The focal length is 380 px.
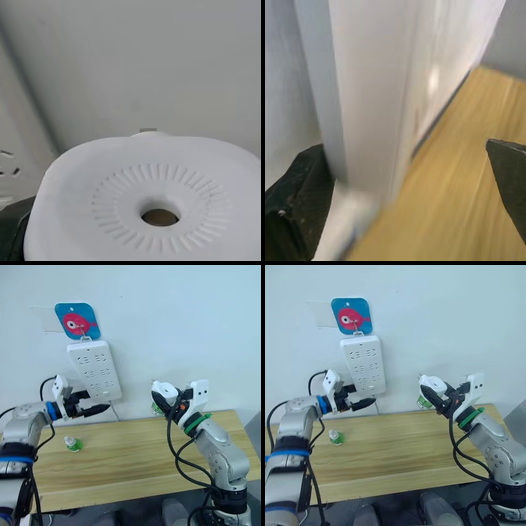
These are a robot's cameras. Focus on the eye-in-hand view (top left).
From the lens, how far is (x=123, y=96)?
0.792 feet

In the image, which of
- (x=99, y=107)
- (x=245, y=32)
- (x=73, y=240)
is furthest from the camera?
(x=99, y=107)

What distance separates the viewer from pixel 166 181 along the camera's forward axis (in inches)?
3.37

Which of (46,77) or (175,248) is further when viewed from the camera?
(46,77)

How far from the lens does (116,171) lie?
0.286 feet

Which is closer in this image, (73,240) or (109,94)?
(73,240)

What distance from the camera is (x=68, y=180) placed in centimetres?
8.3

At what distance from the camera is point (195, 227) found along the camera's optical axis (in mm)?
73

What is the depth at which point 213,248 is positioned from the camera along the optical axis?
0.067 metres

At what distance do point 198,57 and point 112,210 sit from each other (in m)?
0.149

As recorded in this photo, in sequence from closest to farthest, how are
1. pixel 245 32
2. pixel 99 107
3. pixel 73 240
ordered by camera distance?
1. pixel 73 240
2. pixel 245 32
3. pixel 99 107

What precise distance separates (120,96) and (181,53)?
0.165 feet

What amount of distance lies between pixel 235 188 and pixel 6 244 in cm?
4.9

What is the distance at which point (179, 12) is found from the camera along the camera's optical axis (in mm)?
201

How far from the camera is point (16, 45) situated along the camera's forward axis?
258 mm

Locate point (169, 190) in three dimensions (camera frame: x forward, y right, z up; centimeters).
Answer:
(8.3, 0.9, -1.3)

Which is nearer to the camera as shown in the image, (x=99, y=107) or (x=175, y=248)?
(x=175, y=248)

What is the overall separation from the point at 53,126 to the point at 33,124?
3.3 cm

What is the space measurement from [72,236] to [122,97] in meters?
0.179

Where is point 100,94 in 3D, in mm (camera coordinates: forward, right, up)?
(249, -20, 23)

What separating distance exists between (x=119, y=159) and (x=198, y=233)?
29 mm

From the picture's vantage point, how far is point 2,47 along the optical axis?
22.5 centimetres

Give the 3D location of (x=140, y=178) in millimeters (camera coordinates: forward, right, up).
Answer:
(86, 2, -11)
